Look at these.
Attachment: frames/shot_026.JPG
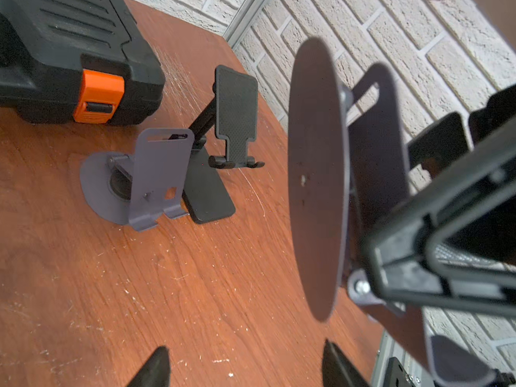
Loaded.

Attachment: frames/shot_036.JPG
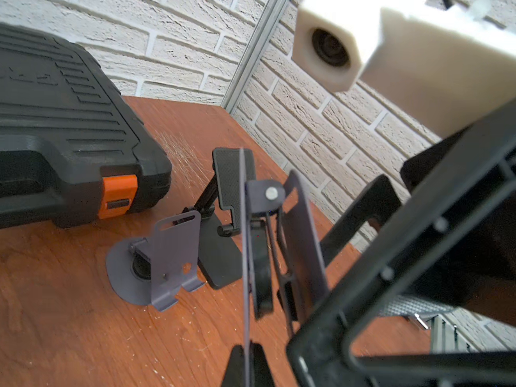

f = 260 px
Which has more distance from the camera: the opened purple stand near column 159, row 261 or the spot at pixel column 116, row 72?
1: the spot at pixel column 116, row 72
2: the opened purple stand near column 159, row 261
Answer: 1
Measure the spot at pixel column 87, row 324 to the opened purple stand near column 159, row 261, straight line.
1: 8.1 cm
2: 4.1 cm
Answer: 1
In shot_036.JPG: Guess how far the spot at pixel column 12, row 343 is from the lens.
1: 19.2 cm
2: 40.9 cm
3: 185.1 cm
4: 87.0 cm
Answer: 1
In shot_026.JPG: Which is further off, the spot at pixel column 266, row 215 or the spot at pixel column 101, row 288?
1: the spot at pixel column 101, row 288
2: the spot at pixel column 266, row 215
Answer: 2
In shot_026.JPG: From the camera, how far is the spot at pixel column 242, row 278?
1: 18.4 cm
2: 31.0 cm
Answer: 2
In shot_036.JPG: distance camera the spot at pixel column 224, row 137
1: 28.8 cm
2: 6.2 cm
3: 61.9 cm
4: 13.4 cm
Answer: 3
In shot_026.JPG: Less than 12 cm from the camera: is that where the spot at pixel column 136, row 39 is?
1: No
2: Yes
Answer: 1
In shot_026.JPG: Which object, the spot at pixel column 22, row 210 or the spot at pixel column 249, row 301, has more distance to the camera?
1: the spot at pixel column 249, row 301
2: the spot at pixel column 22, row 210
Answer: 1
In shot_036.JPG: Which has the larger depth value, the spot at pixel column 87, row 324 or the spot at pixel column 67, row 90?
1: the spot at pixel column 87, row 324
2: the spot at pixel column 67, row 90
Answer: 2
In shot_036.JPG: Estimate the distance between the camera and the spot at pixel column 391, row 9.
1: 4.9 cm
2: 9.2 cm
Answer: 2
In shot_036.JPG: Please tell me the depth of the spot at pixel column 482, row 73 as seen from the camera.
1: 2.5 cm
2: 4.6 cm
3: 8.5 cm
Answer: 3
